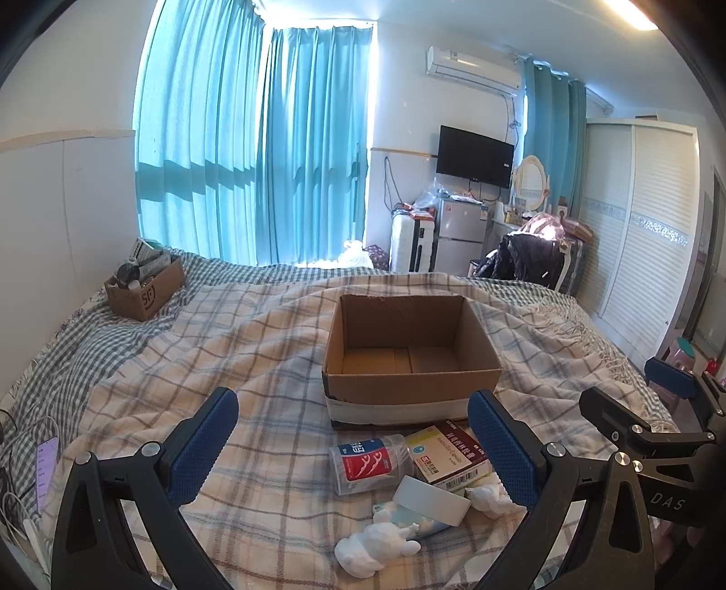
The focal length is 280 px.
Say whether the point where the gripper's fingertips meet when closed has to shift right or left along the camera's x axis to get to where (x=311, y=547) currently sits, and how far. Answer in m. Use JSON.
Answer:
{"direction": "left", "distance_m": 0.037}

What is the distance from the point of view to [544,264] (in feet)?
4.110

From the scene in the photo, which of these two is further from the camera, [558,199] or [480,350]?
[558,199]

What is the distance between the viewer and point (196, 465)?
0.225 ft

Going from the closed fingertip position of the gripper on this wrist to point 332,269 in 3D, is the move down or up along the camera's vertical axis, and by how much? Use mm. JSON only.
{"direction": "up", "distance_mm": 150}

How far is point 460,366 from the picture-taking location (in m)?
0.449

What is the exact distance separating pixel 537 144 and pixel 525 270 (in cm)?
162.7

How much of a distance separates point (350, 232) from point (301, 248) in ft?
1.547

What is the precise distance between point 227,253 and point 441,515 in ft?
6.046

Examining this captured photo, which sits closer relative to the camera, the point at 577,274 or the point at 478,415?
the point at 478,415

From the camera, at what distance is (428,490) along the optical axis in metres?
0.208

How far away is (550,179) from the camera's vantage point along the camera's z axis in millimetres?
1954

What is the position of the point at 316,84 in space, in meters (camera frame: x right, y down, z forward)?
(-0.306, -1.953, 1.805)

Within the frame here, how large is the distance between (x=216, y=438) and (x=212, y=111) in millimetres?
1699

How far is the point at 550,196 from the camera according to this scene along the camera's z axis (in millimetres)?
2025

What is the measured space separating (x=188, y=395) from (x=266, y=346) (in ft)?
0.536

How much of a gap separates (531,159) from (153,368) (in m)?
2.890

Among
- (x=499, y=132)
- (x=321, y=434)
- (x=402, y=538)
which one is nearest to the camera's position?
(x=402, y=538)

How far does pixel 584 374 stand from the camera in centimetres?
33.9

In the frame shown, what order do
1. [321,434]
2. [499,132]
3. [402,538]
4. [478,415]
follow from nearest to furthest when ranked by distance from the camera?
[478,415] → [402,538] → [321,434] → [499,132]

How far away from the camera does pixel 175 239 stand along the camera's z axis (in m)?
1.080

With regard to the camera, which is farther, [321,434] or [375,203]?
[375,203]

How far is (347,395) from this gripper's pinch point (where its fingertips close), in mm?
193

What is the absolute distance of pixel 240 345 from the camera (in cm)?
46.2

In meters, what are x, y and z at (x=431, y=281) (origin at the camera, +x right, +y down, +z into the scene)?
(0.202, -0.076, 0.685)

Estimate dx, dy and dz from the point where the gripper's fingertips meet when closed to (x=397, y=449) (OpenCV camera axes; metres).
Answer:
(0.051, 0.117, 0.148)

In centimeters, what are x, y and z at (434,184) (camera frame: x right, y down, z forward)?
(66.4, -102.1, 203.2)
